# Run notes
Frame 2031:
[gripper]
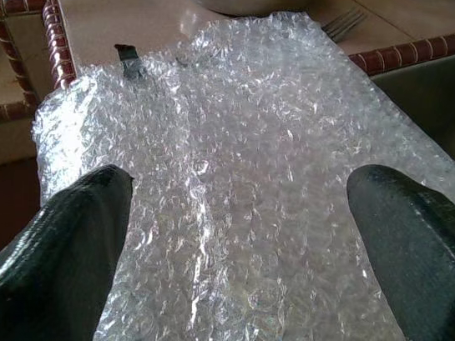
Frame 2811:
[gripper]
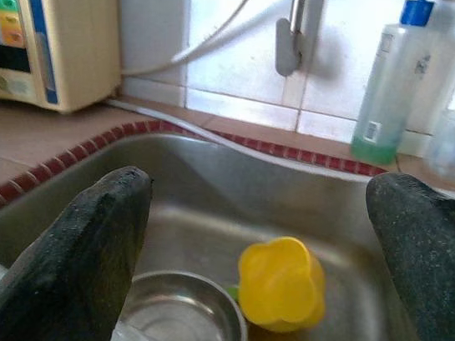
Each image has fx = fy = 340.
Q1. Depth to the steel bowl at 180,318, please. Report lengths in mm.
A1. Its depth is about 395 mm.

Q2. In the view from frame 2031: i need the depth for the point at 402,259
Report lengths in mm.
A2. Somewhere near 75 mm.

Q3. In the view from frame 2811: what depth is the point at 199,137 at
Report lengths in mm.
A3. Approximately 491 mm.

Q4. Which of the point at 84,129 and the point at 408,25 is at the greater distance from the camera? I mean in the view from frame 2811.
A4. The point at 84,129 is further away.

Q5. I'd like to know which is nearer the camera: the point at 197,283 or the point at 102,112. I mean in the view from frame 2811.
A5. The point at 197,283 is closer.

